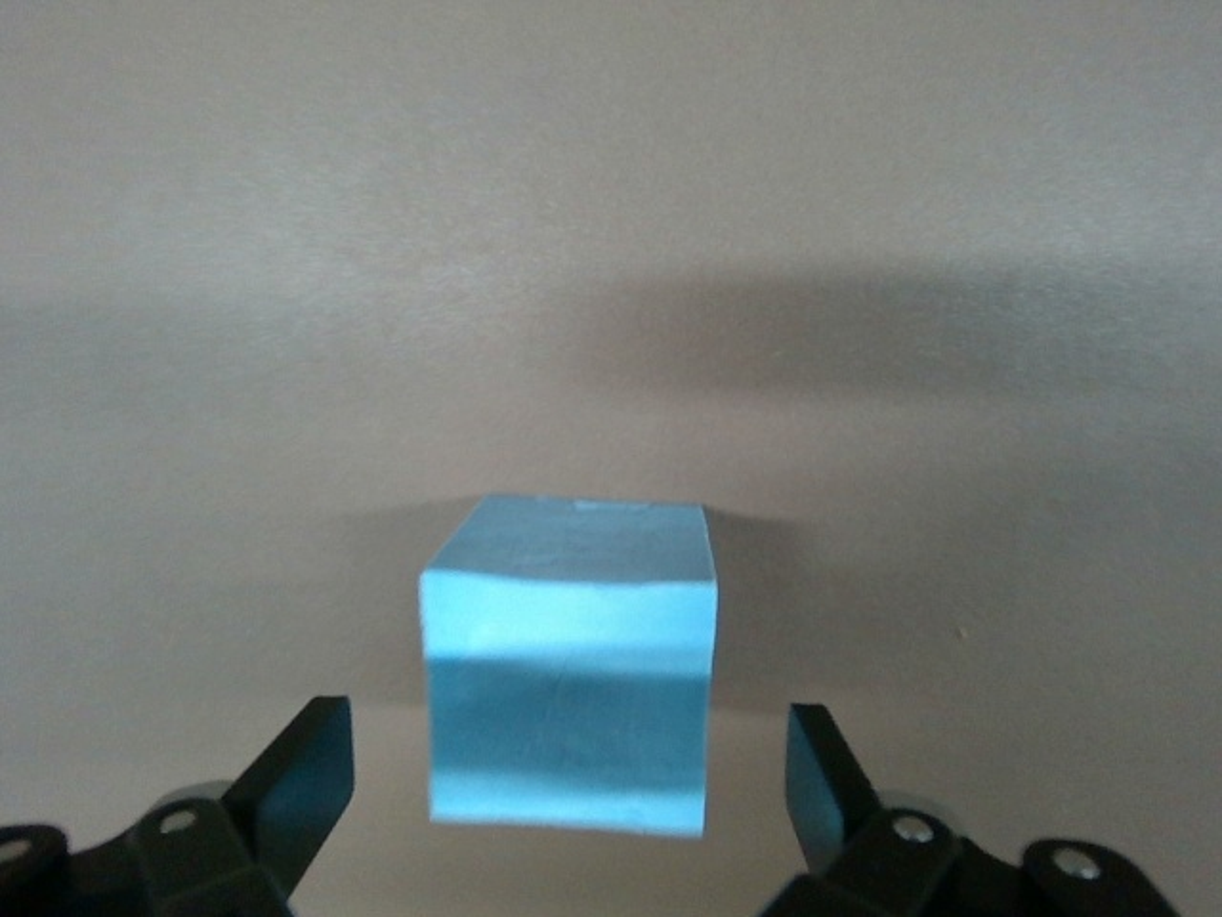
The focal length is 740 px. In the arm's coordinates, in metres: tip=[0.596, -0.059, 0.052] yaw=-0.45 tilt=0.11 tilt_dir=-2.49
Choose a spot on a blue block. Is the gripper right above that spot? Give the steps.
Blue block: at (571, 660)
Going straight down, the gripper lands at: (570, 746)
Offset right in the image ≈ 0.003 m
Offset up in the image ≈ 0.027 m
Image right, in the arm's axes = (cos(yaw), sin(yaw)) = (cos(-0.45), sin(-0.45)) = (0.900, -0.435)
Image up, in the arm's axes = (-sin(yaw), cos(yaw)) = (0.435, 0.900)
Move = offset right × image right + offset up × image up = 0.003 × (0.900, -0.435) + 0.027 × (0.435, 0.900) = (0.014, 0.023) m
Target = tip + move = (0.596, -0.059) + (0.014, 0.023) = (0.610, -0.036) m
Distance to move = √(0.014² + 0.023²) = 0.027 m
Lined up (within 0.02 m)? 0.027 ≥ 0.02, so no
